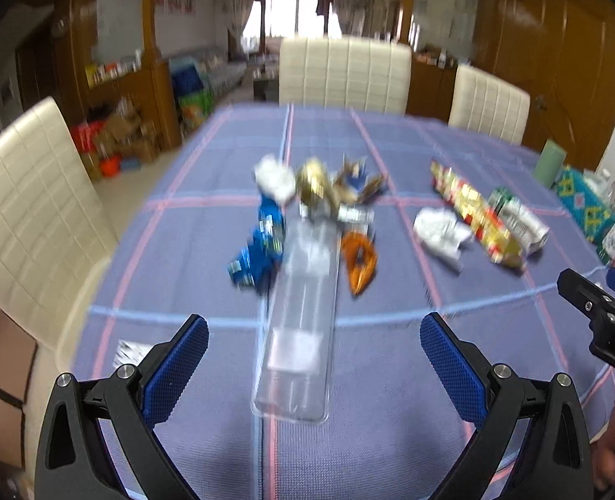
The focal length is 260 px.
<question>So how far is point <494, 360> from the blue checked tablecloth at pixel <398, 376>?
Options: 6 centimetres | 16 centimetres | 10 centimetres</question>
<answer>10 centimetres</answer>
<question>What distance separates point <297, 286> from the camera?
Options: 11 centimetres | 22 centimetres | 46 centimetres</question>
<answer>22 centimetres</answer>
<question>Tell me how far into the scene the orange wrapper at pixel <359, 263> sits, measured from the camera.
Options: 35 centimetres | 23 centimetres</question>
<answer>23 centimetres</answer>
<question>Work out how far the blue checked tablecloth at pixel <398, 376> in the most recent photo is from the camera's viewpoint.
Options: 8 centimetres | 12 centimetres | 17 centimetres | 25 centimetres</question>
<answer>17 centimetres</answer>
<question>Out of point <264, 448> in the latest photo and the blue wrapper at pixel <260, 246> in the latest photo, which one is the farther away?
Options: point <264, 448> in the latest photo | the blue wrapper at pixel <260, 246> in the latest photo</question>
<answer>the blue wrapper at pixel <260, 246> in the latest photo</answer>
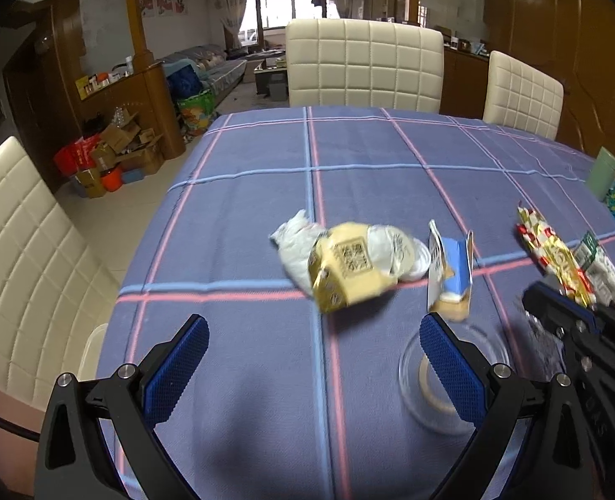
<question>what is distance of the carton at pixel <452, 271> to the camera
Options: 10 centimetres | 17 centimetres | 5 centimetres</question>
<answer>17 centimetres</answer>
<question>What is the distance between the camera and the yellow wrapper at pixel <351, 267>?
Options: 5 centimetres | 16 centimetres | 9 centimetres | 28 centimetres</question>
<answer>16 centimetres</answer>
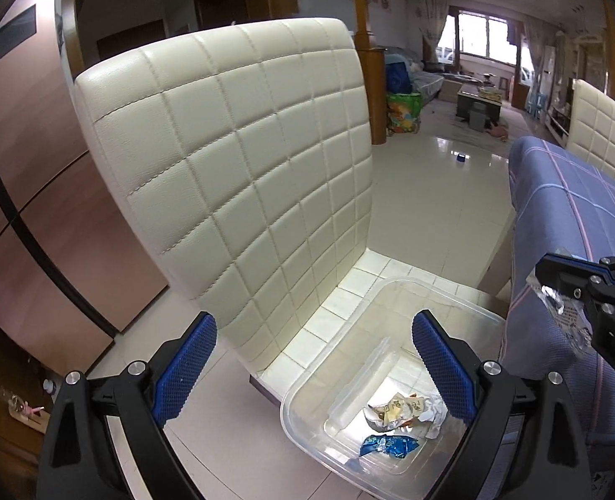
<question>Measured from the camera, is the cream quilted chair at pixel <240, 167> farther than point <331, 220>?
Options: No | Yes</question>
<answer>No</answer>
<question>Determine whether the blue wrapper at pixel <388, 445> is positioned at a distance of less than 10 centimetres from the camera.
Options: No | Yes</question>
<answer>No</answer>
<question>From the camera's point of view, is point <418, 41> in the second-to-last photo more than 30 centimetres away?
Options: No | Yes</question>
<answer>Yes</answer>
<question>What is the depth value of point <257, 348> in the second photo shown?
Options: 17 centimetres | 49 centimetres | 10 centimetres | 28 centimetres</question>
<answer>17 centimetres</answer>
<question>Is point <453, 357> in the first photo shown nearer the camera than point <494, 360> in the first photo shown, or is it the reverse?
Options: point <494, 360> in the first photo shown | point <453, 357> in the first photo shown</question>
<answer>point <453, 357> in the first photo shown</answer>
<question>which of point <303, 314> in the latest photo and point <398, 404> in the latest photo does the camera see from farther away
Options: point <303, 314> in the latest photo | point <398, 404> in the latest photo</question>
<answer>point <303, 314> in the latest photo</answer>
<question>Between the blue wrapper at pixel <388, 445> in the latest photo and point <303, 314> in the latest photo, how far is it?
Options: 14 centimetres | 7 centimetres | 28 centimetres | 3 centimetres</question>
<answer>28 centimetres</answer>
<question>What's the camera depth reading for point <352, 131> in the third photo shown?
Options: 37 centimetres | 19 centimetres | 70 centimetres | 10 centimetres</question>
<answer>37 centimetres</answer>
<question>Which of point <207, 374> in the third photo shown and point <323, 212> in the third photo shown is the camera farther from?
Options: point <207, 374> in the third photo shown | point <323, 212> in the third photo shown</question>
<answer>point <207, 374> in the third photo shown</answer>
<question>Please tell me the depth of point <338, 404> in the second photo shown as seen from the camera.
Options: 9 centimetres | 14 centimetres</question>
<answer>14 centimetres</answer>
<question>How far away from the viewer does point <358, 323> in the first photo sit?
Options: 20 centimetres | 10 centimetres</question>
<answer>20 centimetres</answer>
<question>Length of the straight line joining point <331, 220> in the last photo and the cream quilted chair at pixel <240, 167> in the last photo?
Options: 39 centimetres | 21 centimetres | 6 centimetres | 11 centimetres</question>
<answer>21 centimetres</answer>
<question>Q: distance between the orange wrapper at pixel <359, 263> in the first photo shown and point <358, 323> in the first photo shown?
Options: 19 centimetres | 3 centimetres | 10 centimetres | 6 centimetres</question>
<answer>6 centimetres</answer>
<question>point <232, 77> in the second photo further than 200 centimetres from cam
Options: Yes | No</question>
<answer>Yes</answer>
